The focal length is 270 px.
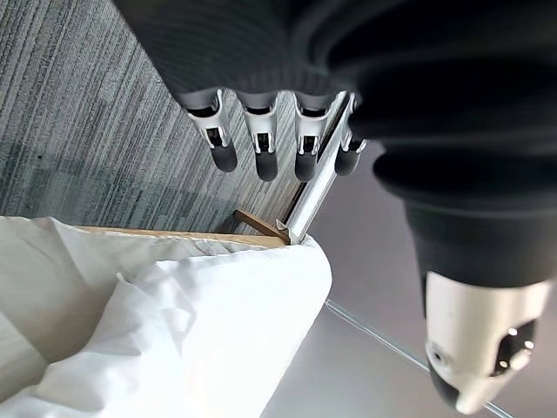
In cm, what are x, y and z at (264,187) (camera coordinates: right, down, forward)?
(-10.2, -18.1, 136.4)

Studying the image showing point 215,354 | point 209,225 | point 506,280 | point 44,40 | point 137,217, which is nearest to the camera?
point 506,280

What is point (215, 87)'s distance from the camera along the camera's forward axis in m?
0.084

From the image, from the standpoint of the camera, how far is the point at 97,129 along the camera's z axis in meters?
0.651

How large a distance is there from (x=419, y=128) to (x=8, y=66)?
724 millimetres

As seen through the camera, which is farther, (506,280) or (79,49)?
(79,49)

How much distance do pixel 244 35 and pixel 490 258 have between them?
7.5cm

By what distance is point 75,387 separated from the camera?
0.168 m

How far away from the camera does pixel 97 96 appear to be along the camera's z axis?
618mm

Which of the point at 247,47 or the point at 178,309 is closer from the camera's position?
the point at 247,47

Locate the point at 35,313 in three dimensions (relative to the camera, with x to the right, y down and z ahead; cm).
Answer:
(-23.9, 8.7, 25.9)

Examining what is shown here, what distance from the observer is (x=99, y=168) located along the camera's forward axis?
2.295ft

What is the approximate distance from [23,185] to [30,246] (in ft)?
1.243

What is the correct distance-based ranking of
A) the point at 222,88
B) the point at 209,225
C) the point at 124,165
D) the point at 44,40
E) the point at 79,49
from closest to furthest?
the point at 222,88
the point at 44,40
the point at 79,49
the point at 124,165
the point at 209,225

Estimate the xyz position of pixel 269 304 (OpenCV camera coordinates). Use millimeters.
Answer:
(-30, 162, 537)

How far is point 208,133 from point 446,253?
0.118 metres

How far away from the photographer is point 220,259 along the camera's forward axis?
473mm

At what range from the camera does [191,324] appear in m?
0.301

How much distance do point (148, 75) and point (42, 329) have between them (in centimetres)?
64.8

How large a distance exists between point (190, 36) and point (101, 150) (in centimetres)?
76.4

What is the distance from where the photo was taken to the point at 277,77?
0.241 feet

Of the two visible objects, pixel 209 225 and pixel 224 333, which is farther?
pixel 209 225

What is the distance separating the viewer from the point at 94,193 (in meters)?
0.720
